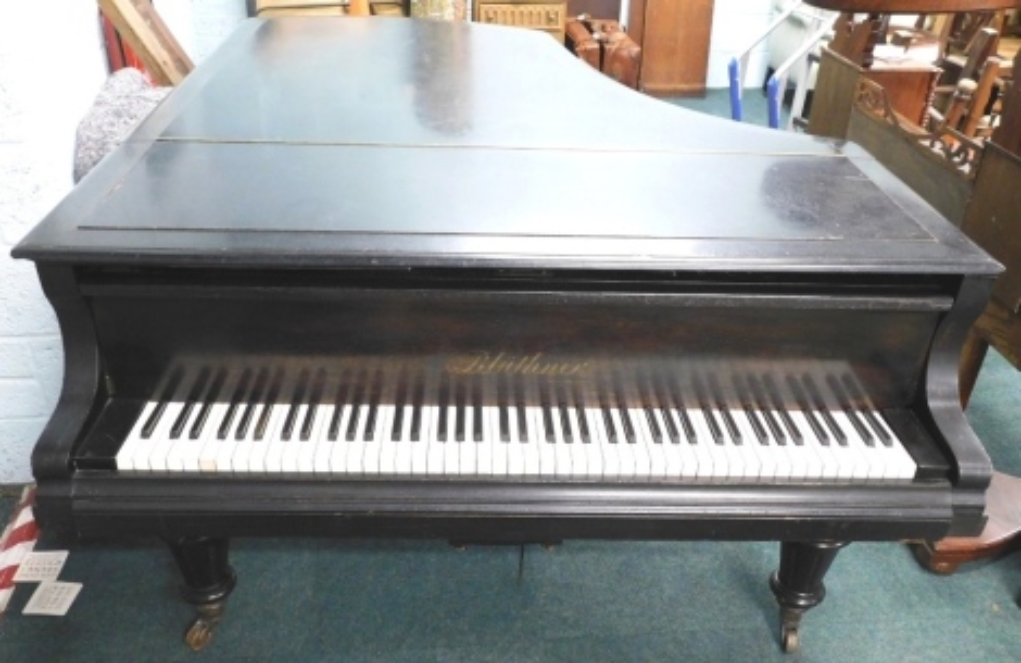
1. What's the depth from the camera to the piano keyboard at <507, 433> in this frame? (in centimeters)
About 173.5cm
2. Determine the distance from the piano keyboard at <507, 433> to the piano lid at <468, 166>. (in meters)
About 0.477m
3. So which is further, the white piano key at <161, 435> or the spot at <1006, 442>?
The spot at <1006, 442>
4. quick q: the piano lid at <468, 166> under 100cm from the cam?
Nope
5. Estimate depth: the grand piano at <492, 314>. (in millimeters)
About 1711mm
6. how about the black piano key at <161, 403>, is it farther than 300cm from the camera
Nope
